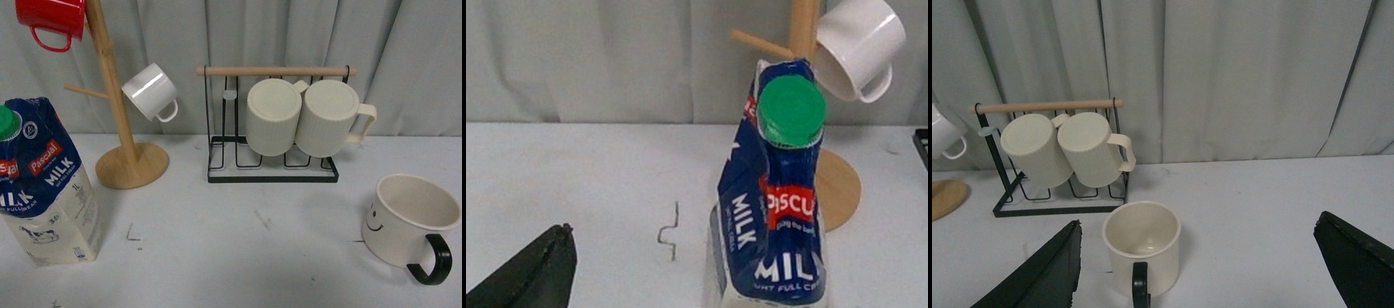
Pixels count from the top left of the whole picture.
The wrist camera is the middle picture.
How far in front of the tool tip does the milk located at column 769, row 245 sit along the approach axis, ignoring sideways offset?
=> roughly 11.5 cm
